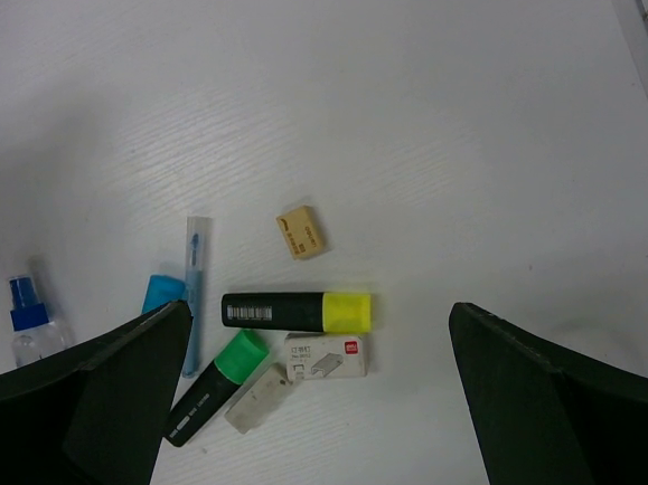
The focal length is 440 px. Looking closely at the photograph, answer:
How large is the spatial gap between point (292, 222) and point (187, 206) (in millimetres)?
80

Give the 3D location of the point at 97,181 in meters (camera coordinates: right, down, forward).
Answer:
(-0.167, -0.045, 0.322)

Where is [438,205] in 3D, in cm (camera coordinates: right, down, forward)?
(7.6, -2.5, 29.5)

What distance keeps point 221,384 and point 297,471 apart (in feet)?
0.287

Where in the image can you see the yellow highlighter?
(297, 310)

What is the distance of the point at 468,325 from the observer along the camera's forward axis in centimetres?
13.1

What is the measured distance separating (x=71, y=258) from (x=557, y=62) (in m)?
0.367

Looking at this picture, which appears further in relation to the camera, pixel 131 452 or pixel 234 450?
pixel 234 450

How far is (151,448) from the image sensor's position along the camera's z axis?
0.117 meters

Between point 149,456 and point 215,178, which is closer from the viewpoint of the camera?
point 149,456

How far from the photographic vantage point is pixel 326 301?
29.4 centimetres

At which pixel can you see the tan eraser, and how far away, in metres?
(301, 231), 0.296 metres

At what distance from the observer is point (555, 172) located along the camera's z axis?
286 mm

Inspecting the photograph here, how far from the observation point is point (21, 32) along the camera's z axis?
32.1cm

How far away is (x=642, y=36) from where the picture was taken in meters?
0.283

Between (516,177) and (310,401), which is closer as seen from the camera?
(516,177)

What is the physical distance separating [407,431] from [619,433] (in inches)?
10.52

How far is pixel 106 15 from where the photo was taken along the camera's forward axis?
0.313 meters

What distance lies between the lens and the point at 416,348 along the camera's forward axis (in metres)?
0.304
